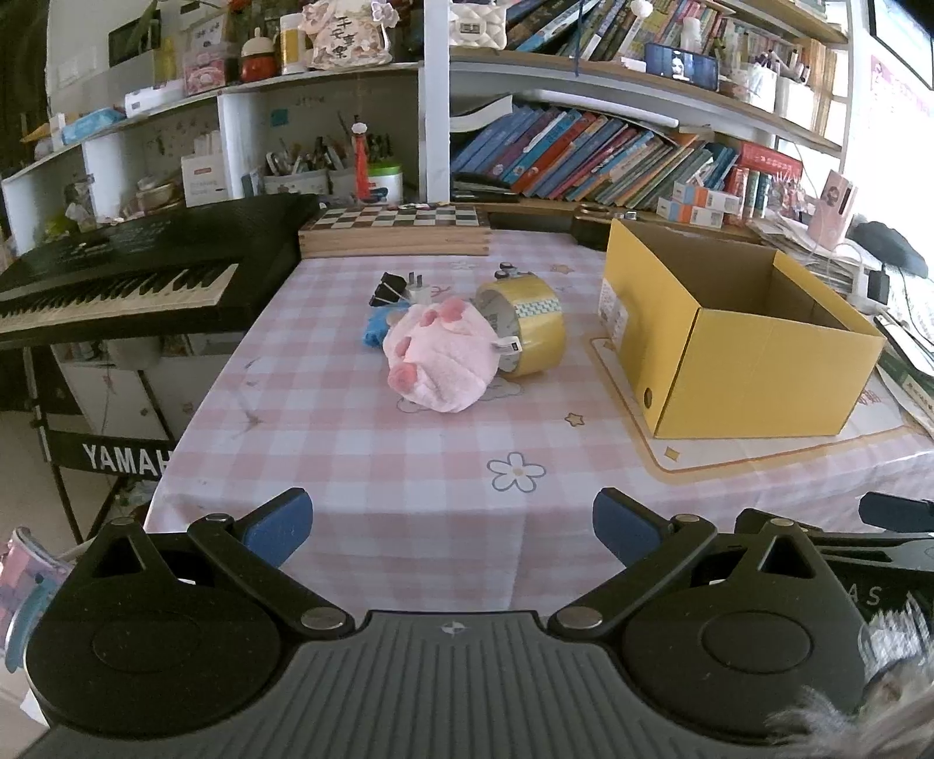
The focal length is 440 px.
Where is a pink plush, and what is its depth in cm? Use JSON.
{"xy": [446, 359], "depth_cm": 30.9}
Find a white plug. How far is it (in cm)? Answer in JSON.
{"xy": [418, 286], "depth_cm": 46.9}
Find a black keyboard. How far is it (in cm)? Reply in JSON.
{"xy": [117, 286], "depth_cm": 54.9}
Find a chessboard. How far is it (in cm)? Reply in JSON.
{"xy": [397, 225], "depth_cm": 60.7}
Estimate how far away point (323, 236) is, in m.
0.604
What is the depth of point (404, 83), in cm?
79.9
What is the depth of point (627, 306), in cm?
38.8
